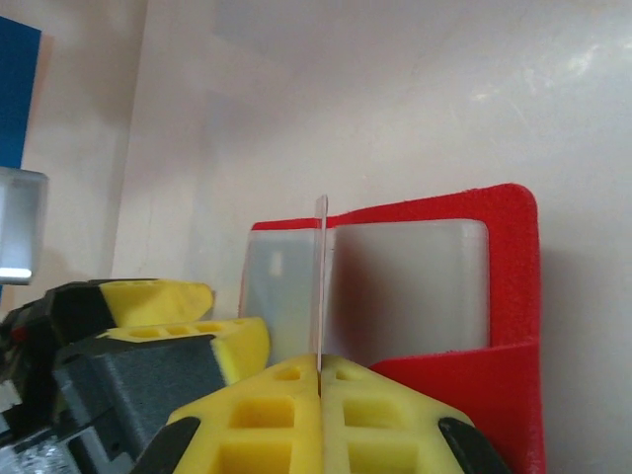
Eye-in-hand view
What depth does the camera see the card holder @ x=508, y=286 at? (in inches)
3.2 in
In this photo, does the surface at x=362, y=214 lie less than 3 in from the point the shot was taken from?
no
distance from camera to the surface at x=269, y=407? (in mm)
73 mm
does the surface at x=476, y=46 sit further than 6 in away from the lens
no
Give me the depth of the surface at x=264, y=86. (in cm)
22.4 cm
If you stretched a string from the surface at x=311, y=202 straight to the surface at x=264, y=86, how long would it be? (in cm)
9.4 cm
